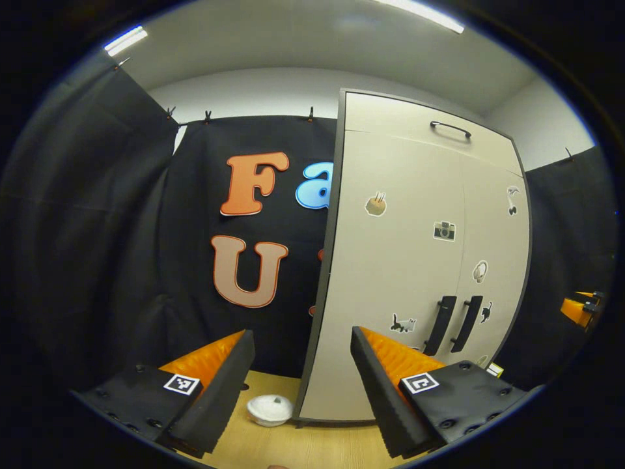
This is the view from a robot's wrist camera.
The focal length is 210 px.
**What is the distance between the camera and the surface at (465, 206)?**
approximately 289mm

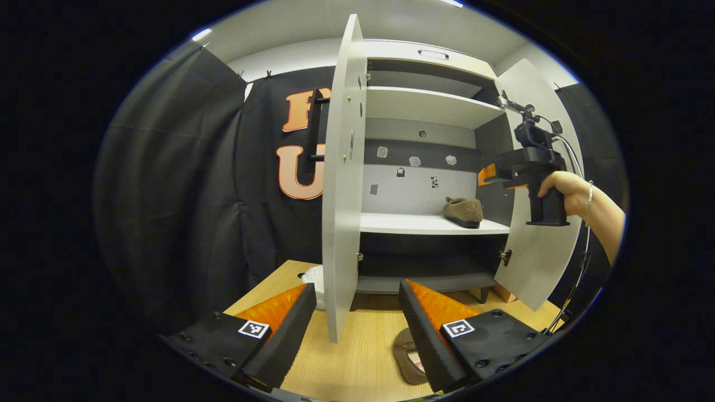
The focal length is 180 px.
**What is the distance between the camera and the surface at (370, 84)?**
approximately 741mm

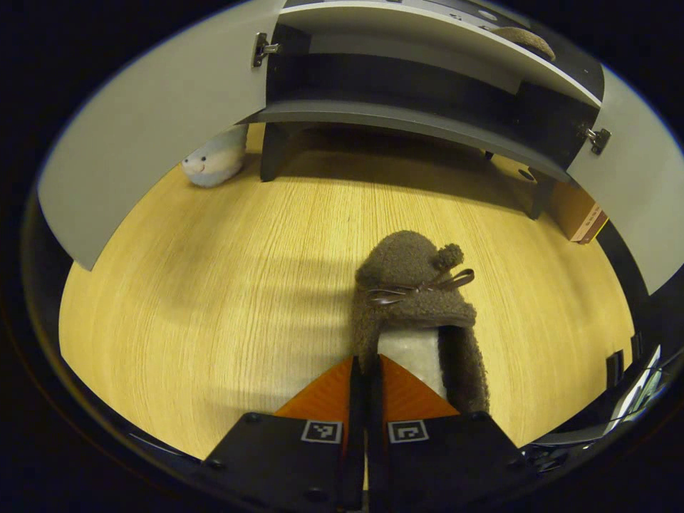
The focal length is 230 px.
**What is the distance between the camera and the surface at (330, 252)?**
approximately 238mm

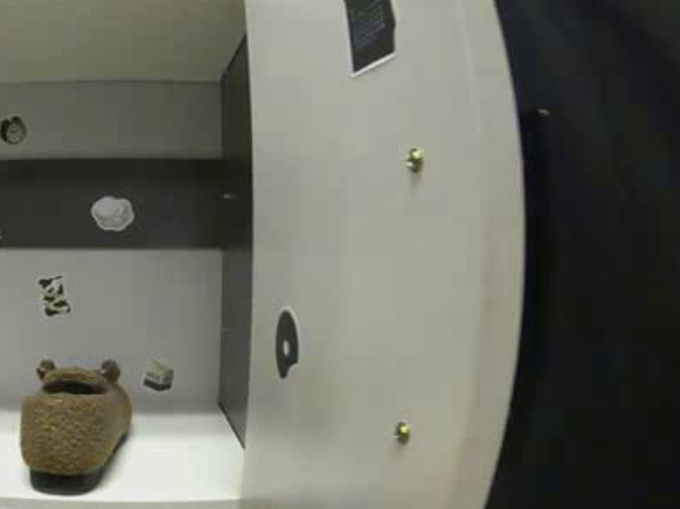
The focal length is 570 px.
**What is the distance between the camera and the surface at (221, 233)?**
approximately 704mm

